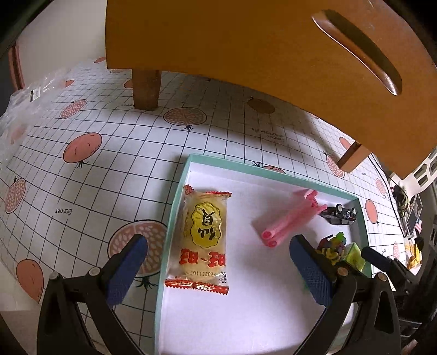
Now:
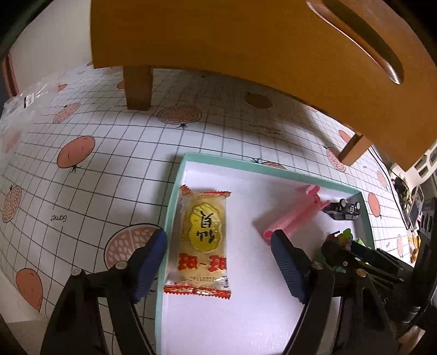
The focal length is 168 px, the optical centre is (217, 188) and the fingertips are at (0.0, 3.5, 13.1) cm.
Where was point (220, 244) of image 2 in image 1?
[220, 241]
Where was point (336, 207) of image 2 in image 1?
[333, 211]
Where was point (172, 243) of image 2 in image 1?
[174, 239]
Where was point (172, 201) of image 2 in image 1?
[176, 199]
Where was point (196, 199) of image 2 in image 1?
[198, 198]
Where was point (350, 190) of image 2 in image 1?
[348, 196]
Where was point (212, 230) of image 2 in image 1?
[213, 228]
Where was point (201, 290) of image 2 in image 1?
[201, 285]
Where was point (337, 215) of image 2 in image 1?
[333, 219]
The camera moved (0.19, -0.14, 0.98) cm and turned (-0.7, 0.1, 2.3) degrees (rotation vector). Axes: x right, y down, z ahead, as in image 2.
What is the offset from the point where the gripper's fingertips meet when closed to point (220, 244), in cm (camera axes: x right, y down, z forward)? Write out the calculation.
Same point in image 1: (220, 241)
Lens distortion: small
Corrected for the turn = (220, 241) rotated by (0.7, -0.1, -2.3) degrees = (222, 239)
Parallax in y = 239 − 244 = -5 px, too small to triangulate
Estimated depth ≈ 13.8 cm
Right of the camera ≈ 0.2 cm
Down from the camera ≈ 4.8 cm
Offset = (right, down, depth) − fingertips = (0.2, 4.8, 13.8) − (0.0, 3.5, 13.1) = (0.2, 1.3, 0.7) cm
Between the fingers? maybe
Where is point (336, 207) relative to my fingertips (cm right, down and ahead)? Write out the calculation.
Same point in image 1: (333, 211)
Lens distortion: too large to triangulate
Estimated depth ≈ 18.7 cm
Right of the camera ≈ 16.3 cm
Down from the camera ≈ 2.6 cm
Offset = (right, down, depth) − fingertips = (16.3, 2.6, 18.7) − (0.0, 3.5, 13.1) = (16.3, -0.9, 5.6) cm
Between the fingers? no
